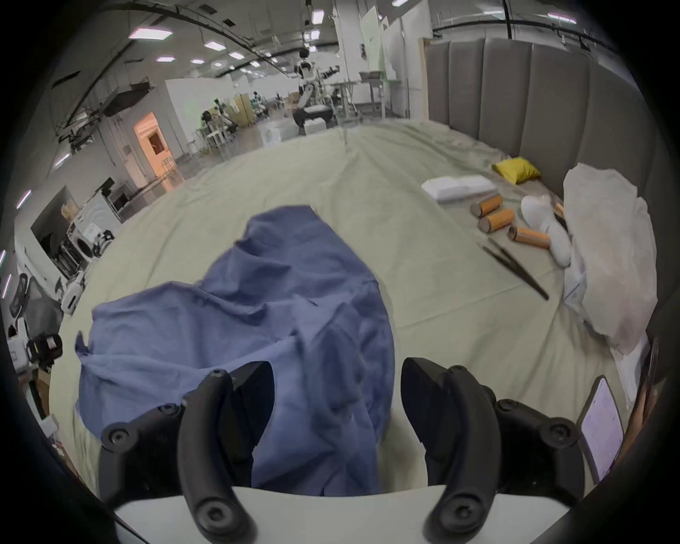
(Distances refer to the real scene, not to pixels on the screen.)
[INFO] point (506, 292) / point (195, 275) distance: 40.1 centimeters.
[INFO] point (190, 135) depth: 406.2 centimeters.
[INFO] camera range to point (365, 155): 40.3 centimeters.
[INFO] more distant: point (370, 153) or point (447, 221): Point (370, 153).
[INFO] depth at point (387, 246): 22.5 centimeters.
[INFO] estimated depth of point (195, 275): 25.0 centimeters.
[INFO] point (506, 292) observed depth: 16.4 centimeters.
